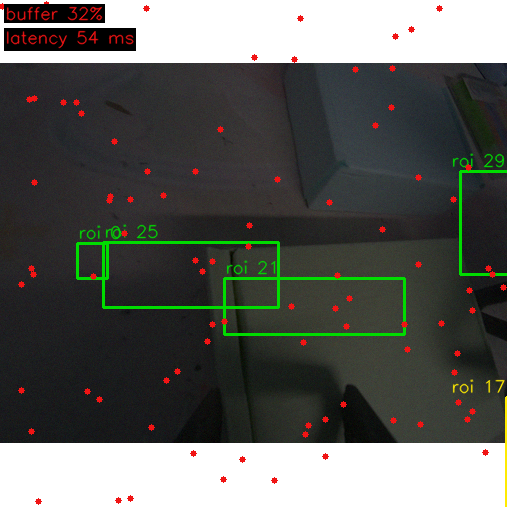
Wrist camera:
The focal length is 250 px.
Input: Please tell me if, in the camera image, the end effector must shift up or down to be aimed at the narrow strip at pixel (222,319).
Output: up
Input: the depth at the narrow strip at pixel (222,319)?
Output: 8.8 centimeters
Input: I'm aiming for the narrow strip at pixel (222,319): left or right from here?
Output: left
